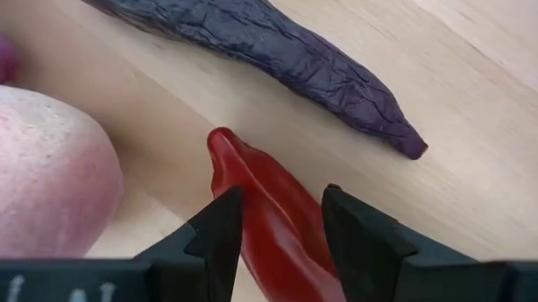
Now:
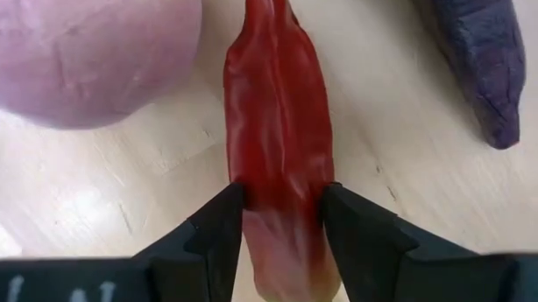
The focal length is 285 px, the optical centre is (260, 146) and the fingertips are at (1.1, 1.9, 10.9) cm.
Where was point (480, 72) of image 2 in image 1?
[349, 112]
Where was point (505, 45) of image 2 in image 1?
[356, 85]
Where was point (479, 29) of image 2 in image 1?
[325, 84]
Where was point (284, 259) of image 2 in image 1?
out of view
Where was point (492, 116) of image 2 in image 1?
[386, 138]
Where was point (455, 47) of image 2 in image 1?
[319, 103]
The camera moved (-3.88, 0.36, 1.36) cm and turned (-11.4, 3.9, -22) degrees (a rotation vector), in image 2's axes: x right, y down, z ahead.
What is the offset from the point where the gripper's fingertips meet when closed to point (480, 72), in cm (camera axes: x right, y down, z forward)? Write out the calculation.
In image 1: (349, 112)
Lens distortion: small
Corrected for the turn = (349, 112) rotated by (11.4, -3.9, 22) degrees = (348, 88)
Shift in x = 348 - 480 = -132 px
Pixels from centre = 348 - 260 = 88 px
Depth = (focal length * move right - pixels from centre * move ahead) / shift = (285 * (-3.88) - 88 * 1.36) / (-132) = (-1105.8 - 119.68) / (-132) = -1225.48 / (-132) = 9.3 cm
Right of the camera = (x - centre x) * depth / focal length = (480 - 260) * 9.3 / 285 = 7.2 cm
Down from the camera = (y - centre y) * depth / focal length = (72 - 146) * 9.3 / 285 = -2.4 cm
From the fingertips = (right, down, depth) - fingertips = (7.2, -2.4, 9.3) - (1.1, 1.9, 10.9) = (6.1, -4.3, -1.6) cm
Would closing now pinch that exact spot? no
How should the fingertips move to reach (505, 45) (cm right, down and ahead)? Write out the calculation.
In image 1: (356, 85)
Lens distortion: small
Corrected for the turn = (356, 85) rotated by (11.4, -3.9, 22) degrees = (367, 65)
Shift in x = 367 - 505 = -138 px
Pixels from centre = 367 - 260 = 107 px
Depth = (focal length * move right - pixels from centre * move ahead) / shift = (285 * (-3.88) - 107 * 1.36) / (-138) = (-1105.8 - 145.52) / (-138) = -1251.32 / (-138) = 9.1 cm
Right of the camera = (x - centre x) * depth / focal length = (505 - 260) * 9.1 / 285 = 7.8 cm
Down from the camera = (y - centre y) * depth / focal length = (45 - 146) * 9.1 / 285 = -3.2 cm
From the fingertips = (right, down, depth) - fingertips = (7.8, -3.2, 9.1) - (1.1, 1.9, 10.9) = (6.7, -5.1, -1.8) cm
Would closing now pinch that exact spot? no
